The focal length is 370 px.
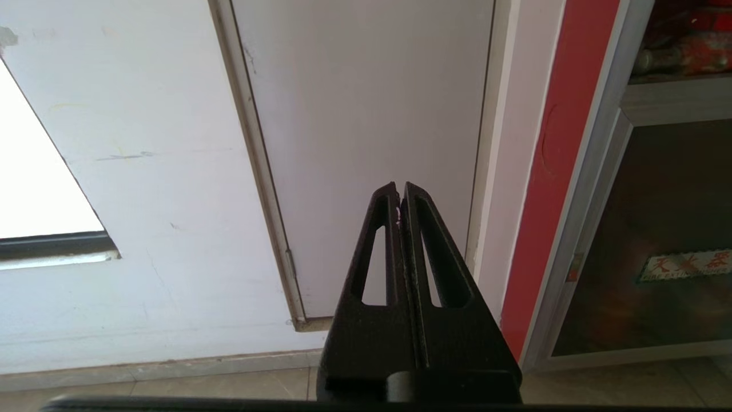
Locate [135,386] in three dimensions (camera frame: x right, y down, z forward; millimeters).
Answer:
(-780, 596, 1267)

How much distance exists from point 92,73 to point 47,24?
9.8 centimetres

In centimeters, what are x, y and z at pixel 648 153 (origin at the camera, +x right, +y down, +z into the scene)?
(50.4, -10.4, 65.9)

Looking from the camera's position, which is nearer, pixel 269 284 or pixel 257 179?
pixel 257 179

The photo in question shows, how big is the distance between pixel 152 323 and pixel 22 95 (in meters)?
0.715

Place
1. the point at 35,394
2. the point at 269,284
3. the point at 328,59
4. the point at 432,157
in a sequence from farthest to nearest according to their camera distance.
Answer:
1. the point at 35,394
2. the point at 269,284
3. the point at 432,157
4. the point at 328,59

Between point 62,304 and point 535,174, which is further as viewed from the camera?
point 62,304

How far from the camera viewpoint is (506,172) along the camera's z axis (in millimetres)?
877

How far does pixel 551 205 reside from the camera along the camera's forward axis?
0.789 meters

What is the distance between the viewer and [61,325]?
1166 mm

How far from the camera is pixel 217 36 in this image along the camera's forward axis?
712 millimetres

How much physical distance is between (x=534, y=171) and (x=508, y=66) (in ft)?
0.812

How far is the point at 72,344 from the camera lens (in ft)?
3.991

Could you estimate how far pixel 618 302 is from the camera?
35.28 inches

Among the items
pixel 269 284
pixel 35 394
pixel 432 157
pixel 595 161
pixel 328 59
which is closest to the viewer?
pixel 595 161

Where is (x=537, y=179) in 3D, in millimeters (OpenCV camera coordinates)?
(389, -72, 840)

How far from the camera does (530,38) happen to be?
71.3 cm

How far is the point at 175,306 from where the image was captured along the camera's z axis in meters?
1.131

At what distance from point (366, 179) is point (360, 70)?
261 millimetres

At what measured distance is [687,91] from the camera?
595mm

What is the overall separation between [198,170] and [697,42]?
99.8cm

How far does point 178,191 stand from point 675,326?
1309 mm
